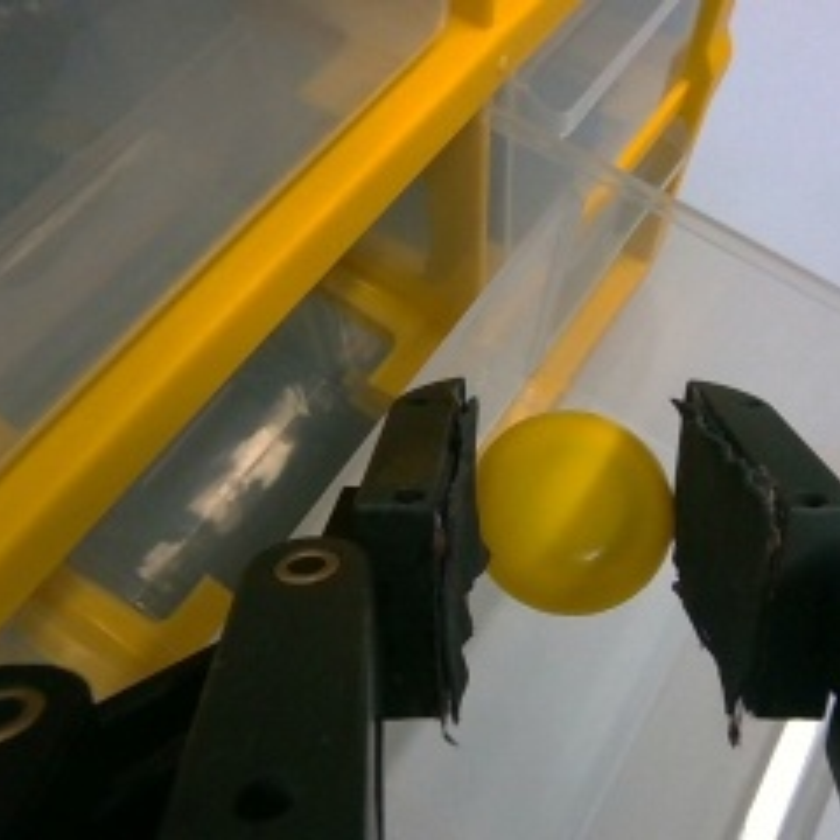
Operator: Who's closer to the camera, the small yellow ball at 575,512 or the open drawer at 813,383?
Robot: small yellow ball
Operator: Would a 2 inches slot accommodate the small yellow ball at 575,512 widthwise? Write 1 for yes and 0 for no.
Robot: 1
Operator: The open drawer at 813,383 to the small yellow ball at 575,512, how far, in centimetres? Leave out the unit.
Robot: 7.4
